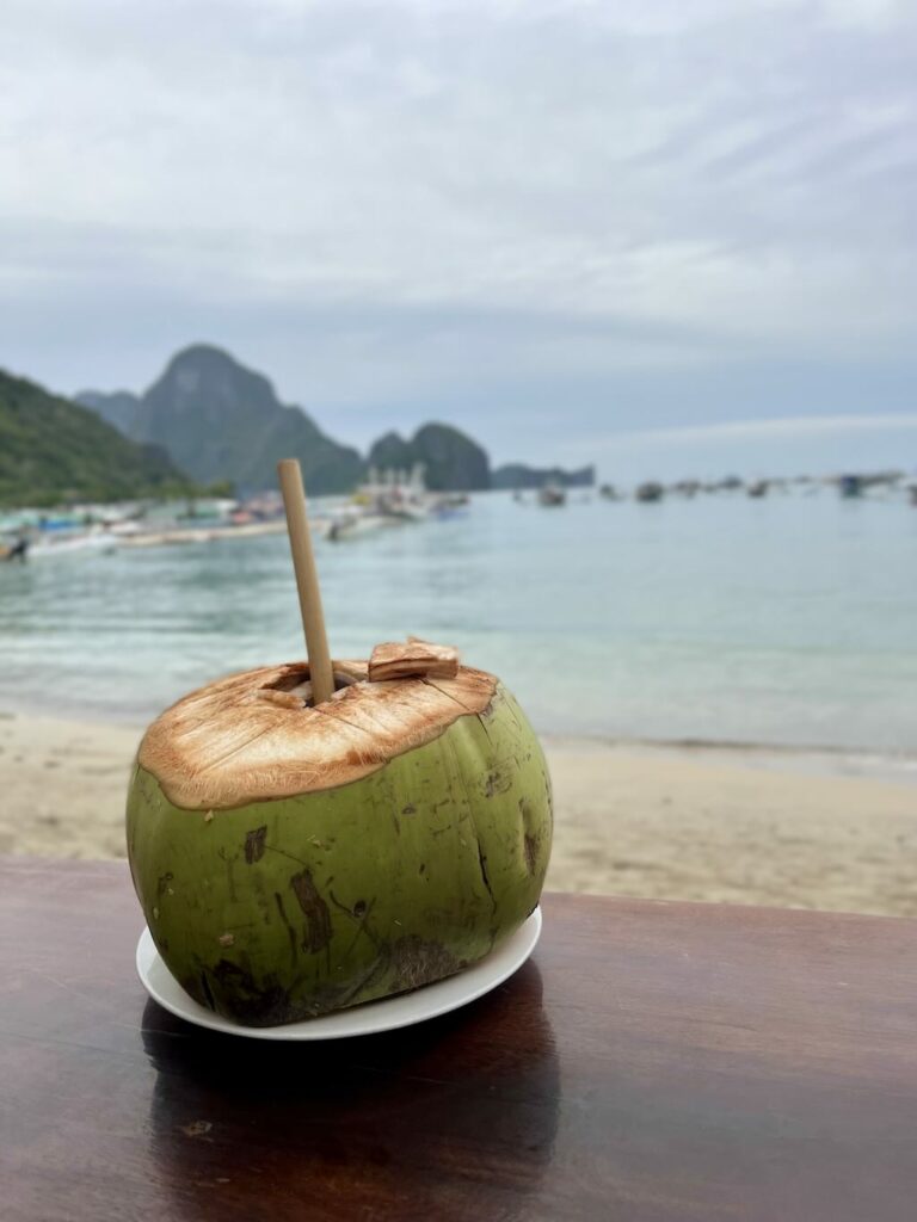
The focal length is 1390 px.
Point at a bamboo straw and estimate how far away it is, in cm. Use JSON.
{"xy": [307, 578], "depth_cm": 65.4}
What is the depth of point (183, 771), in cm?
60.1
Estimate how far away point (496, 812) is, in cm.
62.4
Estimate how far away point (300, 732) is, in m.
0.60
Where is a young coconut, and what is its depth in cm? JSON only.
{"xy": [338, 826], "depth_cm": 58.0}
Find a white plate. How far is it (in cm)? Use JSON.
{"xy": [361, 1014], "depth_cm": 61.3}
